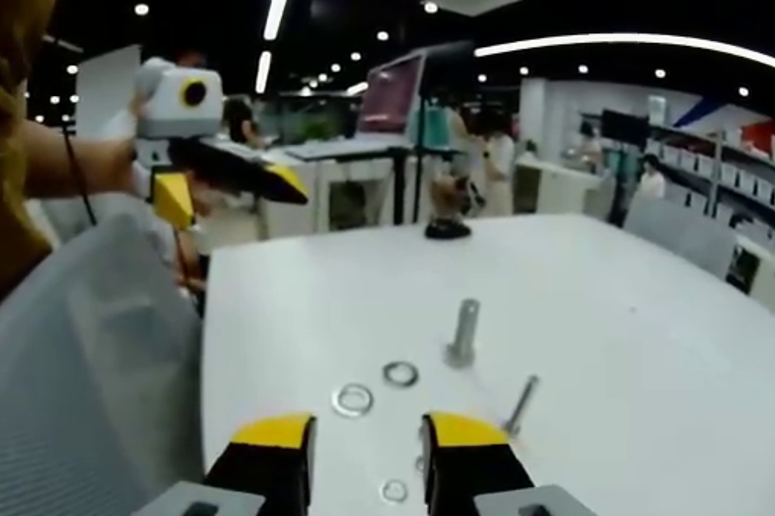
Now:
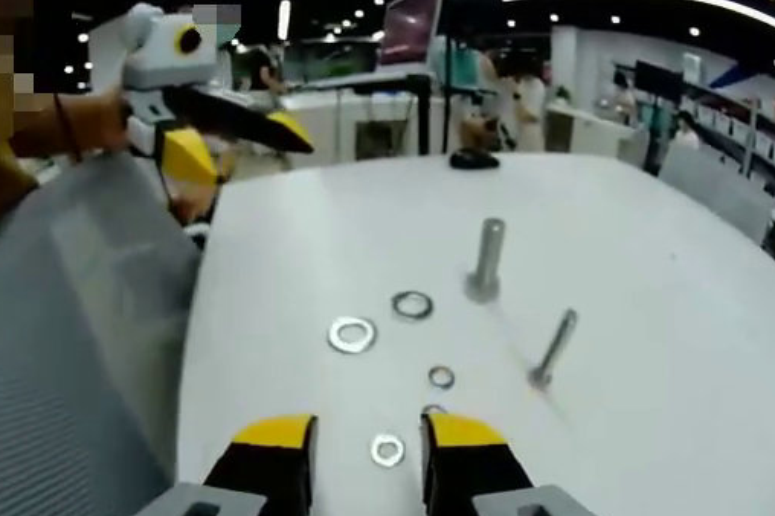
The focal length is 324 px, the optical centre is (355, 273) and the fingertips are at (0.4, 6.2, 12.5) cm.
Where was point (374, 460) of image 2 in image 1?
[378, 500]
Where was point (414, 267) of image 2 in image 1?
[399, 339]
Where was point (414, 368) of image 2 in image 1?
[404, 428]
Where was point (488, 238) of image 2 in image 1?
[465, 317]
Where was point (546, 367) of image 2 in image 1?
[516, 420]
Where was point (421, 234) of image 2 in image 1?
[403, 307]
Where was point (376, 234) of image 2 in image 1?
[362, 307]
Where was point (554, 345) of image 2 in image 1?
[521, 403]
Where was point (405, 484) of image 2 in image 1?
out of view
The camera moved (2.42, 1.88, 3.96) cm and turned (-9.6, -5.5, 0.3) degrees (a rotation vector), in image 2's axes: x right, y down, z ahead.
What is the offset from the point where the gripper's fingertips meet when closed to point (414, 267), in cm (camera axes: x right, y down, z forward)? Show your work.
In image 1: (399, 339)
Lens distortion: too large to triangulate
Depth ≈ 30.0 cm
Right of the camera = (x − centre x) × depth ÷ focal length = (414 − 355) × 30.0 ÷ 324 = 5.5 cm
Down from the camera = (y − centre y) × depth ÷ focal length = (267 − 273) × 30.0 ÷ 324 = -0.6 cm
Offset = (right, down, depth) − fingertips = (5.5, -0.6, 30.0) − (0.4, 6.2, 12.5) = (5.1, -6.8, 17.5) cm
Is that point where the fingertips would close? no
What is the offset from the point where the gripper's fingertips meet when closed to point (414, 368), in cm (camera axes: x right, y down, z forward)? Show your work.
In image 1: (404, 428)
Lens distortion: too large to triangulate
Depth ≈ 20.3 cm
Right of the camera ≈ 3.8 cm
Down from the camera ≈ 6.2 cm
Offset = (right, down, depth) − fingertips = (3.8, 6.2, 20.3) − (0.4, 6.2, 12.5) = (3.4, 0.0, 7.8) cm
Is that point where the fingertips would close? no
